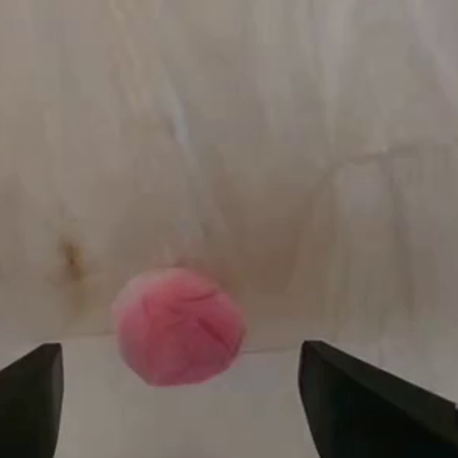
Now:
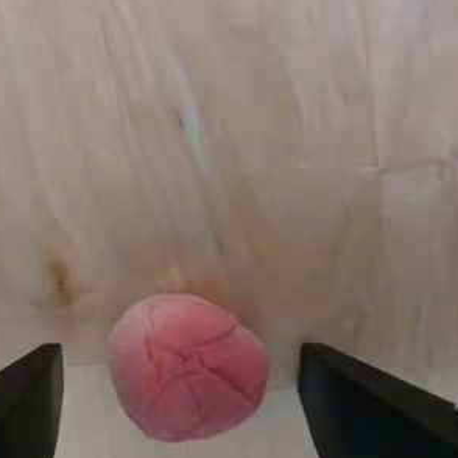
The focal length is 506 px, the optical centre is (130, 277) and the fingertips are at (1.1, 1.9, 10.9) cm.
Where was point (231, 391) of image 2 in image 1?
[214, 343]
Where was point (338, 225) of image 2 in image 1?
[300, 211]
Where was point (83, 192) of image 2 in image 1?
[92, 186]
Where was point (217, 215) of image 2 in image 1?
[201, 204]
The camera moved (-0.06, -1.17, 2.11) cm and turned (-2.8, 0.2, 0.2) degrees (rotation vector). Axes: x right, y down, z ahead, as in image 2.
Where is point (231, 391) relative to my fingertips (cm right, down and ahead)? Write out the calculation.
Match in image 1: (214, 343)
Lens distortion: small
Without the rotation = (214, 343) rotated by (2.8, -0.2, -0.2) degrees = (212, 318)
Disparity in y = 318 - 391 = -73 px
Pixels from centre = 318 - 277 = 41 px
Depth = (focal length * move down - pixels from centre * move ahead) / disparity = (506 * (-1.17) - 41 * 2.11) / (-73) = (-592.02 - 86.51) / (-73) = -678.53 / (-73) = 9.3 cm
Right of the camera = (x - centre x) * depth / focal length = (231 - 130) * 9.3 / 506 = 1.9 cm
Down from the camera = (y - centre y) * depth / focal length = (391 - 277) * 9.3 / 506 = 2.1 cm
Offset = (right, down, depth) - fingertips = (1.9, 2.1, 9.3) - (1.1, 1.9, 10.9) = (0.8, 0.2, -1.6) cm
Is that point where the fingertips would close? yes
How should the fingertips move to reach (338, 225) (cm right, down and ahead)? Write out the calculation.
Match in image 1: (300, 211)
Lens distortion: small
Without the rotation = (300, 211) rotated by (2.8, -0.2, -0.2) degrees = (299, 185)
Disparity in y = 185 - 225 = -40 px
Pixels from centre = 185 - 277 = -92 px
Depth = (focal length * move down - pixels from centre * move ahead) / disparity = (506 * (-1.17) - (-92) * 2.11) / (-40) = (-592.02 - (-194.12)) / (-40) = -397.9 / (-40) = 9.9 cm
Right of the camera = (x - centre x) * depth / focal length = (338 - 130) * 9.9 / 506 = 4.1 cm
Down from the camera = (y - centre y) * depth / focal length = (225 - 277) * 9.9 / 506 = -1.0 cm
Offset = (right, down, depth) - fingertips = (4.1, -1.0, 9.9) - (1.1, 1.9, 10.9) = (3.0, -2.9, -1.0) cm
Is that point where the fingertips would close? no
